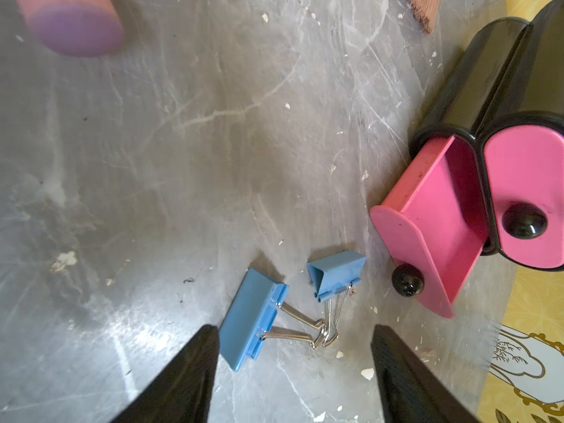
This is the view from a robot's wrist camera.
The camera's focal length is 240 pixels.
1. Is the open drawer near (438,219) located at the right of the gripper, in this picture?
Yes
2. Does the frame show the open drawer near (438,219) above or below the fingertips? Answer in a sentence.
In the frame, the open drawer near (438,219) is above the fingertips.
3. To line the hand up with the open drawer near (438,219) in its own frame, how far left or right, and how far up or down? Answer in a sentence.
The in-plane displacement from the gripper axis to the open drawer near (438,219) amounts to 0.185 m to the right and 0.061 m down.
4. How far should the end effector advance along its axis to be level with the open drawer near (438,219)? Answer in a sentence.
The fingertips would draw level with the open drawer near (438,219) after a forward move of 0.195 m.
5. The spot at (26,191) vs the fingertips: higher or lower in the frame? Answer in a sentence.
In the frame, the spot at (26,191) appears higher than the fingertips.
